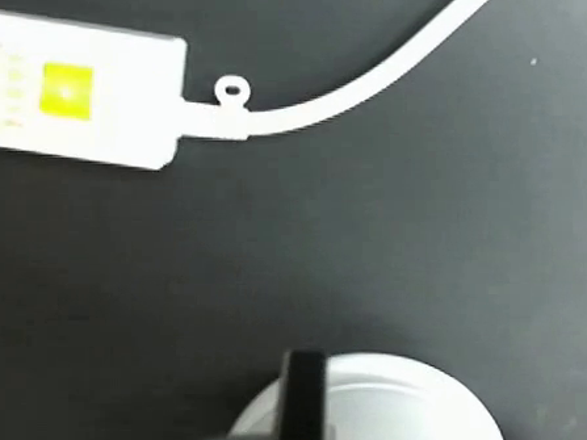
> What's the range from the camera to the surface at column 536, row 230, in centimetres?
42.2 cm
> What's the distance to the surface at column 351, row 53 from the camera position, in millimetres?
407 mm
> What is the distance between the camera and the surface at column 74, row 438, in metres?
0.452 m
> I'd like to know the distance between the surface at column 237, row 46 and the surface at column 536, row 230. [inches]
6.0 in
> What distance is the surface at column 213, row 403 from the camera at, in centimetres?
44.6 cm
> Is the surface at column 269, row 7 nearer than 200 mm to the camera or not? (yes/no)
No
